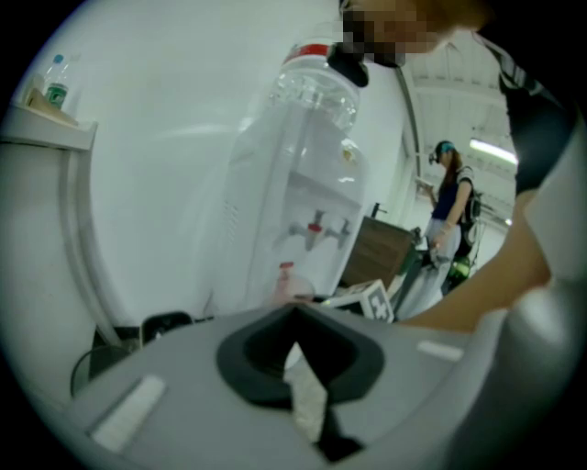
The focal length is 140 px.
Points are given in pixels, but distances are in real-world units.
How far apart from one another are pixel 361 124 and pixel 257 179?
106.0 centimetres

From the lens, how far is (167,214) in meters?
0.322

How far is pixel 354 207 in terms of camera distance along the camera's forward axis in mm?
319

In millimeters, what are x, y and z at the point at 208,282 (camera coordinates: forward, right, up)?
(476, -340, -187)

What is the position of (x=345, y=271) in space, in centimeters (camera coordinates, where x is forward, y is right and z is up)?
(109.3, 41.5, -30.5)

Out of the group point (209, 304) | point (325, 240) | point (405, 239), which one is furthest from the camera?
point (405, 239)

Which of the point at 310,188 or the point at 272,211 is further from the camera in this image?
the point at 310,188

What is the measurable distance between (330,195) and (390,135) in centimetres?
172.7

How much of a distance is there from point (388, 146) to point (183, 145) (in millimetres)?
1792

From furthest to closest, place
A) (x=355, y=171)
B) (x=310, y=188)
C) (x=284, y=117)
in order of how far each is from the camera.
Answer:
(x=355, y=171) → (x=310, y=188) → (x=284, y=117)

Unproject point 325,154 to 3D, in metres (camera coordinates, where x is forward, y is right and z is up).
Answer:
(0.194, 0.046, 0.124)

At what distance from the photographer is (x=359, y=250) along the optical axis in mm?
1012

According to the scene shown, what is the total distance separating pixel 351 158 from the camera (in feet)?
0.777

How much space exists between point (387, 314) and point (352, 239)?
23.0cm

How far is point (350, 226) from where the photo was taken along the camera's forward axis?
0.346m

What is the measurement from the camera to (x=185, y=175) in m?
0.325

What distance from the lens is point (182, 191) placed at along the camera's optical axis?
1.097 feet

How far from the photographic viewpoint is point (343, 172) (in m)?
0.235

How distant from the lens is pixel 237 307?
0.809 ft

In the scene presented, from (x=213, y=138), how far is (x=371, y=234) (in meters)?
1.063

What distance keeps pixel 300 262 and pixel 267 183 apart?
0.609 ft

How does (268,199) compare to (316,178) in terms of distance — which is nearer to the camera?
(268,199)
